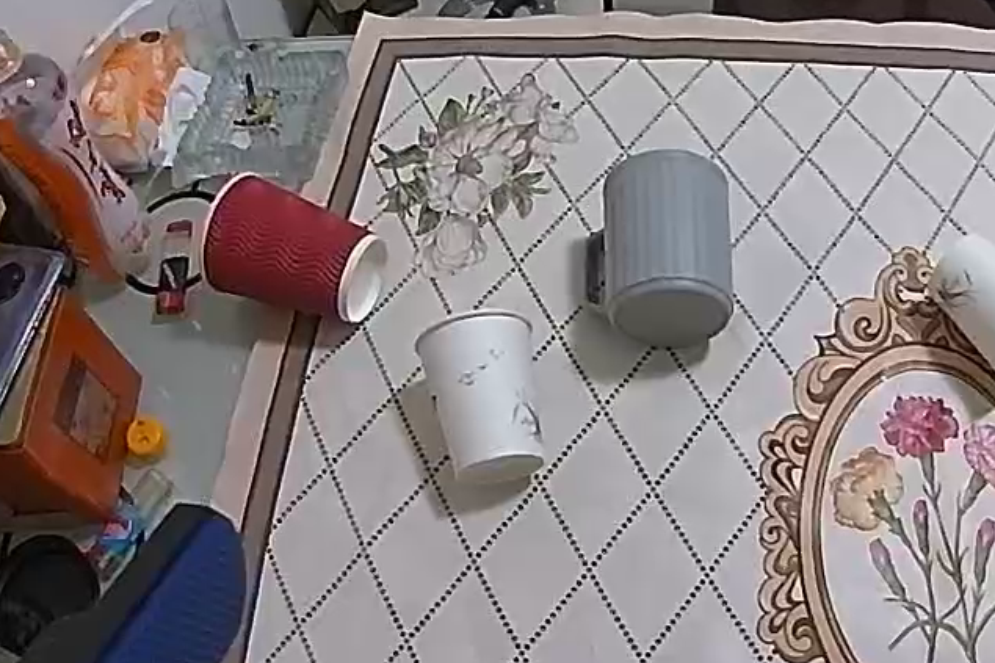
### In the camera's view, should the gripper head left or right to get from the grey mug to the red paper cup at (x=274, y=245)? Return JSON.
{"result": "left"}

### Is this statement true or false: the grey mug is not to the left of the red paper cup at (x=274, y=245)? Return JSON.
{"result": "true"}

